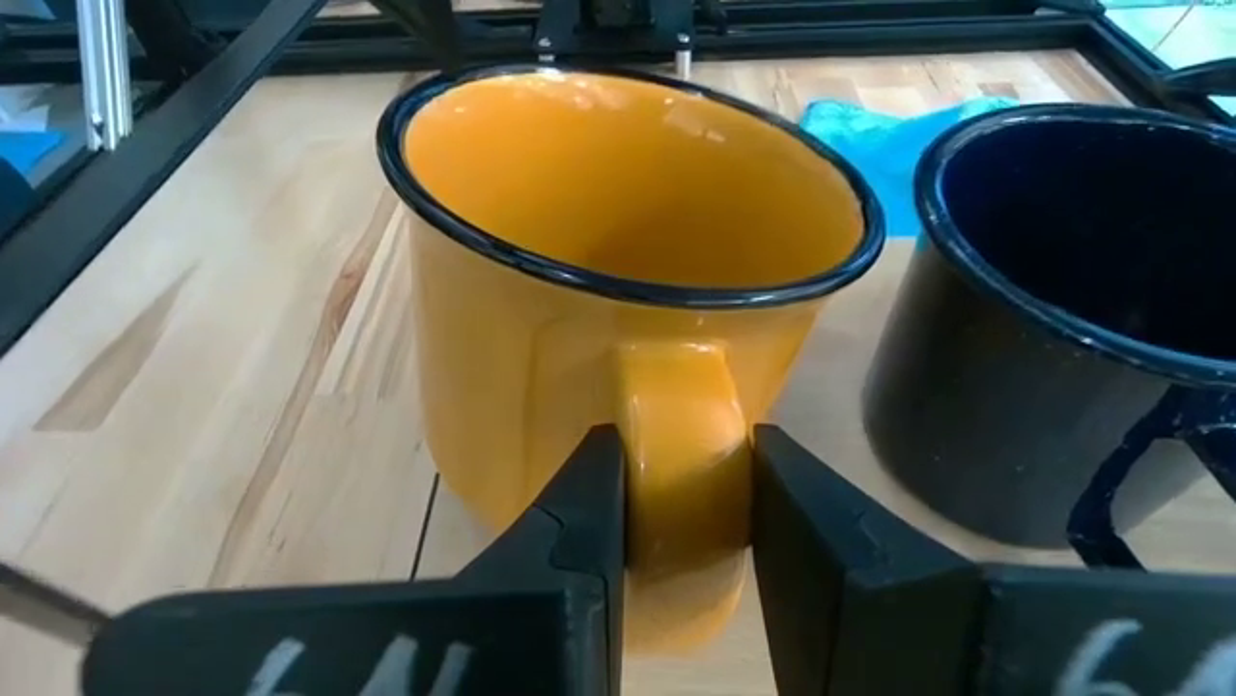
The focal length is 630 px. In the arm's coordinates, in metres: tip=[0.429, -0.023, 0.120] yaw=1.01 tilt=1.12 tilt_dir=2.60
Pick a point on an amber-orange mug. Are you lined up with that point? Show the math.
Amber-orange mug: at (582, 387)
Going straight down, the gripper lands at: (691, 456)
Error right in the image ≈ -0.018 m
Error up in the image ≈ 0.008 m
Image right, in the arm's axes = (cos(yaw), sin(yaw)) = (cos(1.01), sin(1.01)) = (0.532, 0.847)
Image up, in the arm's axes = (-sin(yaw), cos(yaw)) = (-0.847, 0.532)
Move = error right · image right + error up · image up = -0.018 · (0.532, 0.847) + 0.008 · (-0.847, 0.532) = (-0.016, -0.011) m
New position = tip + move = (0.429, -0.023) + (-0.016, -0.011) = (0.413, -0.034) m
Distance to move = √((-0.016)² + (-0.011)²) = 0.019 m
Lined up (within 0.02 m)? 0.019 < 0.02, so yes
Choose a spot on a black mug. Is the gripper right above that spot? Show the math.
Black mug: at (1082, 331)
Going straight down, the gripper lands at: (691, 456)
Error right in the image ≈ 0.082 m
Error up in the image ≈ 0.028 m
Image right, in the arm's axes = (cos(yaw), sin(yaw)) = (cos(1.01), sin(1.01)) = (0.532, 0.847)
Image up, in the arm's axes = (-sin(yaw), cos(yaw)) = (-0.847, 0.532)
Move = error right · image right + error up · image up = 0.082 · (0.532, 0.847) + 0.028 · (-0.847, 0.532) = (0.020, 0.084) m
New position = tip + move = (0.429, -0.023) + (0.020, 0.084) = (0.449, 0.061) m
Distance to move = √(0.020² + 0.084²) = 0.086 m
Lined up (within 0.02 m)? 0.086 ≥ 0.02, so no
